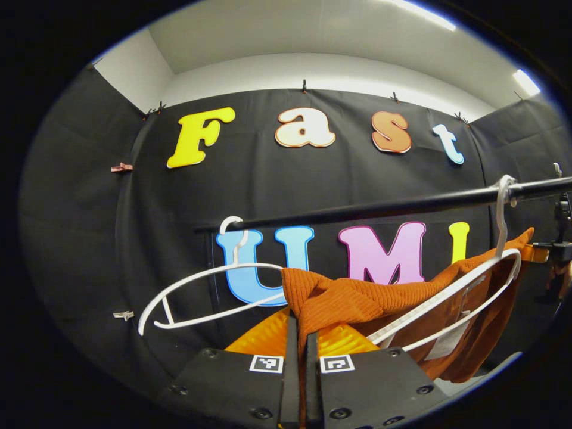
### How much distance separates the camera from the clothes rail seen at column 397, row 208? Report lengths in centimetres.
16.4

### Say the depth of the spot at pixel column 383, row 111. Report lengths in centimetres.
69.2

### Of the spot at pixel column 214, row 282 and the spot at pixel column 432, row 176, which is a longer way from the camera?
spot at pixel column 432, row 176

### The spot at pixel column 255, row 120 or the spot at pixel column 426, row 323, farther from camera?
spot at pixel column 255, row 120

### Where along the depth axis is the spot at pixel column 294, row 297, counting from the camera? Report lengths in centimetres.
12.2

